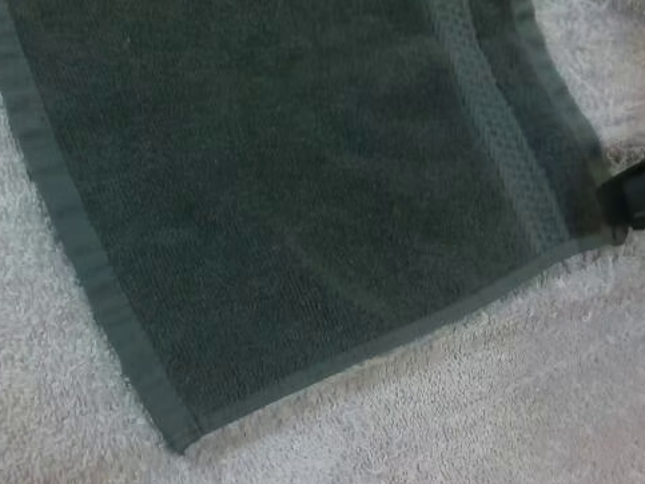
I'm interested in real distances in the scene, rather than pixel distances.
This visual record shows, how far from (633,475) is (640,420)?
25 mm

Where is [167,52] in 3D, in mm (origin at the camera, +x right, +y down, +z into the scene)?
(-61, -75, 323)

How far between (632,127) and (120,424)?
28.5 cm

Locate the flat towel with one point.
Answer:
(277, 141)

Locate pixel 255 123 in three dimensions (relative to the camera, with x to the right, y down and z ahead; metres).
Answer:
(-0.027, -0.048, 0.333)

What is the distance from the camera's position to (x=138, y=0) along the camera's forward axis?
1.054 feet

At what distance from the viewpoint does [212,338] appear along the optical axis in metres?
0.308

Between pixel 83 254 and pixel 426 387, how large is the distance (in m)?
0.151

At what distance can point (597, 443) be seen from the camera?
369 mm

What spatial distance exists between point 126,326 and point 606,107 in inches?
10.23

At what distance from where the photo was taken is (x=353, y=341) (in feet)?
1.077

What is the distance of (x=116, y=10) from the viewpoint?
0.318 m

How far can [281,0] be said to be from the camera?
347 mm

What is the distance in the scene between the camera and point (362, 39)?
360 mm

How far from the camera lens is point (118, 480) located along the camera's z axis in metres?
0.295
